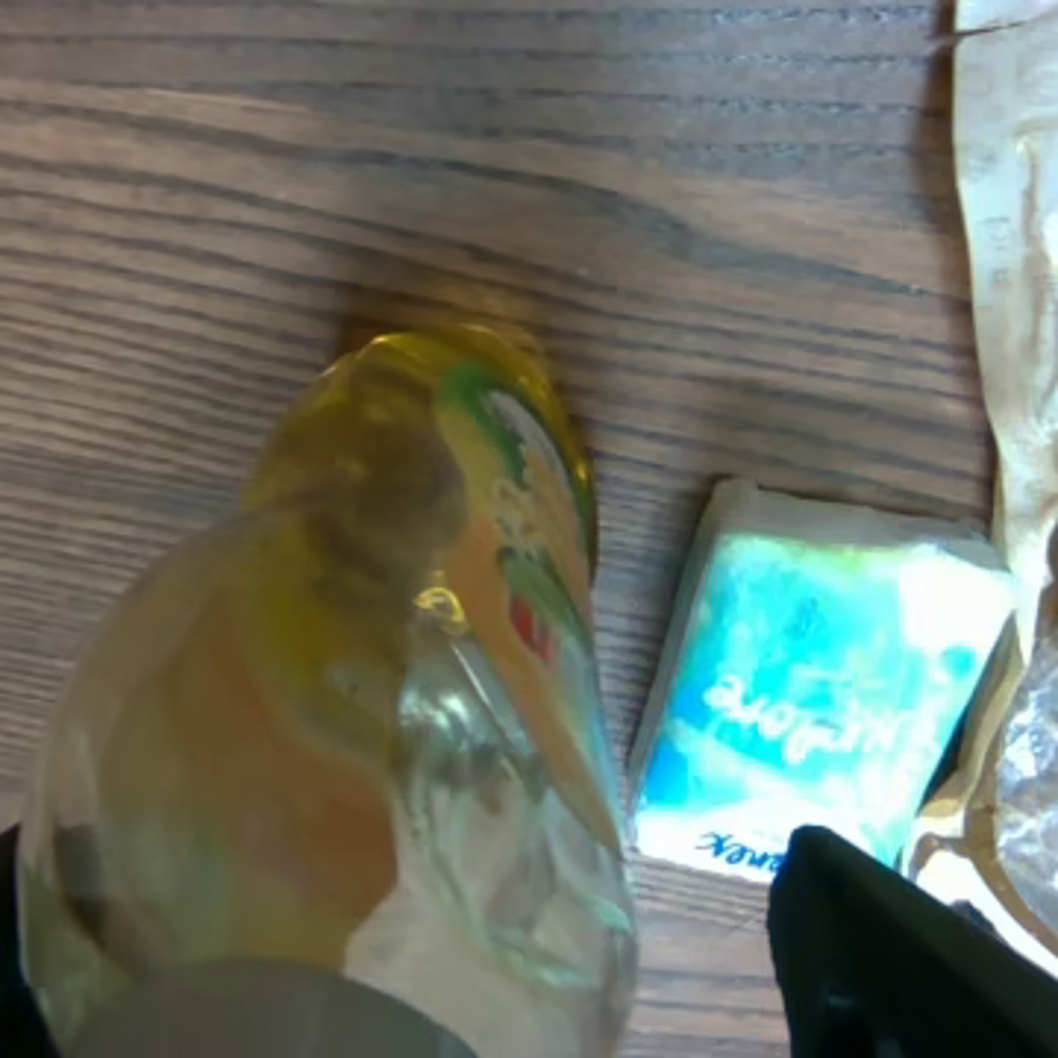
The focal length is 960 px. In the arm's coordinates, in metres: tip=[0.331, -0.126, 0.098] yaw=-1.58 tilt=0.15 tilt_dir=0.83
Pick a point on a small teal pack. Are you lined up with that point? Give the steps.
Small teal pack: pixel (844, 601)
Where the gripper would land: (487, 517)
Offset right in the picture ≈ 0.062 m
Offset up in the picture ≈ -0.001 m
Picture right, in the arm's axes = (cos(yaw), sin(yaw)) = (cos(-1.58), sin(-1.58)) = (-0.009, -1.000)
Picture up, in the arm's axes = (-sin(yaw), cos(yaw)) = (1.000, -0.009)
Move = offset right · picture right + offset up · picture up = 0.062 · (-0.009, -1.000) + (-0.001) · (1.000, -0.009) = (-0.002, -0.062) m
New position = tip + move = (0.331, -0.126) + (-0.002, -0.062) = (0.329, -0.188) m
Length of the move = √((-0.002)² + (-0.062)²) = 0.062 m
Lined up (within 0.02 m)? 0.062 ≥ 0.02, so no
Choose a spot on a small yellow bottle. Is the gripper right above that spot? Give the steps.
Small yellow bottle: pixel (321, 833)
Where the gripper would land: (487, 517)
Offset right in the picture ≈ -0.004 m
Offset up in the picture ≈ 0.019 m, after correcting for the viewing angle (in raw pixels, the point is below the landing spot)
Picture right, in the arm's axes = (cos(yaw), sin(yaw)) = (cos(-1.58), sin(-1.58)) = (-0.009, -1.000)
Picture up, in the arm's axes = (-sin(yaw), cos(yaw)) = (1.000, -0.009)
Move = offset right · picture right + offset up · picture up = -0.004 · (-0.009, -1.000) + 0.019 · (1.000, -0.009) = (0.019, 0.004) m
New position = tip + move = (0.331, -0.126) + (0.019, 0.004) = (0.350, -0.122) m
Length of the move = √(0.019² + 0.004²) = 0.019 m
Lined up (within 0.02 m)? 0.019 < 0.02, so yes
